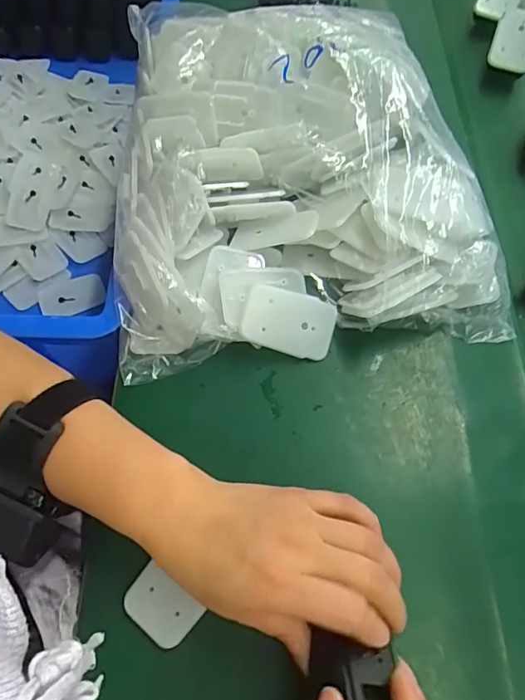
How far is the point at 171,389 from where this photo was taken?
1.151ft

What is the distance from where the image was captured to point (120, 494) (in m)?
0.263

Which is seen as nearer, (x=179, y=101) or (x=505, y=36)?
(x=179, y=101)

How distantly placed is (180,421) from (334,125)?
0.835ft

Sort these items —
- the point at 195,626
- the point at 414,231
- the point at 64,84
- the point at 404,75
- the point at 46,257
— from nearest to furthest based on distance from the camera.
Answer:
the point at 195,626 → the point at 414,231 → the point at 404,75 → the point at 46,257 → the point at 64,84

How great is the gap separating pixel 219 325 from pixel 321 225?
0.106 metres

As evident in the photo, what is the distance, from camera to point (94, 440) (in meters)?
0.275

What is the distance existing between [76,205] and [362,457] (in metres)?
0.437

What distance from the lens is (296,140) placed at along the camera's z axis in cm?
36.8

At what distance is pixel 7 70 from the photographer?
2.061ft

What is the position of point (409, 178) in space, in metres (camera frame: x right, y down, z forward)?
(0.106, -0.125, 0.352)

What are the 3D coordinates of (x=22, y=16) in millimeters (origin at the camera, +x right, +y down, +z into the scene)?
(-318, -443, 640)

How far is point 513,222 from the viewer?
436 millimetres

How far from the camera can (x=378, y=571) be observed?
245 mm

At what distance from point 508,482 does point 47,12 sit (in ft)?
2.450

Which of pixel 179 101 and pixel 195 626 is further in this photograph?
pixel 179 101

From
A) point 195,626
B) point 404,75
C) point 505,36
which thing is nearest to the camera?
point 195,626

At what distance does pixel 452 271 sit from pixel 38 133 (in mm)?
519

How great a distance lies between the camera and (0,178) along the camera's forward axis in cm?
54.9

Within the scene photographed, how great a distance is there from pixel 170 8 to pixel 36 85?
31.9 centimetres

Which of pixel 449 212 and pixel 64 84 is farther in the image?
pixel 64 84

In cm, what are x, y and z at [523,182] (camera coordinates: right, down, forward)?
(23.4, -15.1, 43.5)

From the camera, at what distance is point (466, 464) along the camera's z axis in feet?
1.042
